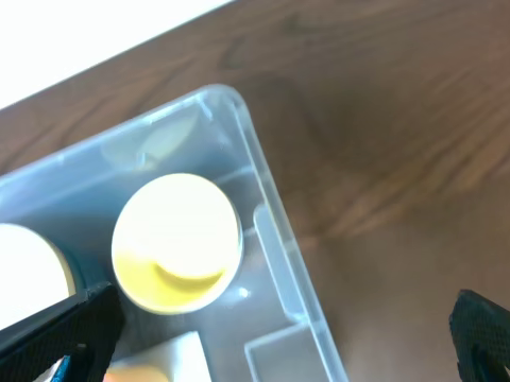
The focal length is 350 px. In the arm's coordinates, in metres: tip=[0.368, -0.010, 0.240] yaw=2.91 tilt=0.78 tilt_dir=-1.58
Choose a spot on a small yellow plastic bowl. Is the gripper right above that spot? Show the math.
Small yellow plastic bowl: at (176, 237)
Going straight down, the gripper lands at: (325, 310)
Error right in the picture: about -0.152 m
Error up in the picture: about 0.067 m
Picture right, in the arm's axes = (cos(yaw), sin(yaw)) = (cos(2.91), sin(2.91)) = (-0.973, 0.230)
Picture up, in the arm's axes = (-sin(yaw), cos(yaw)) = (-0.230, -0.973)
Move = error right * picture right + error up * picture up = -0.152 * (-0.973, 0.230) + 0.067 * (-0.230, -0.973) = (0.132, -0.100) m
Goal = tip + move = (0.368, -0.010) + (0.132, -0.100) = (0.500, -0.110) m
Length of the move = sqrt(0.132^2 + (-0.100)^2) = 0.166 m
Lined up (within 0.02 m)? 0.166 >= 0.02, so no
